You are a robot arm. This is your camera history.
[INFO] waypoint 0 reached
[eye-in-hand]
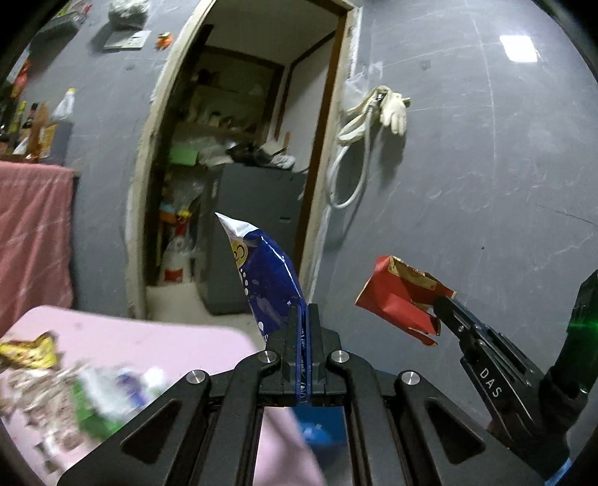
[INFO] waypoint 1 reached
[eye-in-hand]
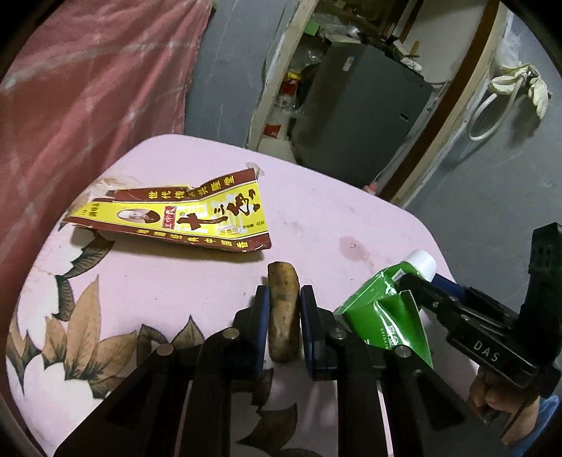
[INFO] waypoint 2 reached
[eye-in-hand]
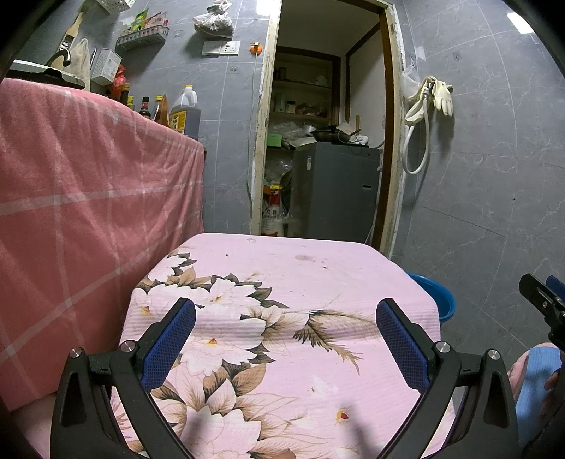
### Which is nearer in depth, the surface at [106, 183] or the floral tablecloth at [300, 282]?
The surface at [106, 183]

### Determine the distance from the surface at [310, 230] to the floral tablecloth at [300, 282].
43.1 in

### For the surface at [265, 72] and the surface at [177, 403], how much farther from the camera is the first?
25.1 in

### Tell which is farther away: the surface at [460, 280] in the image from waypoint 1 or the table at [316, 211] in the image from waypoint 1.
The surface at [460, 280] in the image from waypoint 1

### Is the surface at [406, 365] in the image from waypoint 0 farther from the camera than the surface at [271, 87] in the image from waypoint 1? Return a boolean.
True

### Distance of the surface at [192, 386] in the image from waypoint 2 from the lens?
5.4 in

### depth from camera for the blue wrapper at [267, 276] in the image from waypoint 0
5.5 in

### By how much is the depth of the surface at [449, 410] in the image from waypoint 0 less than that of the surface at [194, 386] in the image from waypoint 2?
3.8 in

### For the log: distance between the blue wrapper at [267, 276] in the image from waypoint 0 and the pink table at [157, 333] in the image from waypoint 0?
11.1 in

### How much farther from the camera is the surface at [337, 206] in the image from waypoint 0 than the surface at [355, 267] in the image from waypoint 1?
26.1 in

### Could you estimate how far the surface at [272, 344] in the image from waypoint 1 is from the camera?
4.2 in

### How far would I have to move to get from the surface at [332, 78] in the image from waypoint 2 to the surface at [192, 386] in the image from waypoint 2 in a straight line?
102.5 in

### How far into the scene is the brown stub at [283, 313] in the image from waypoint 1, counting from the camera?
4.4 in

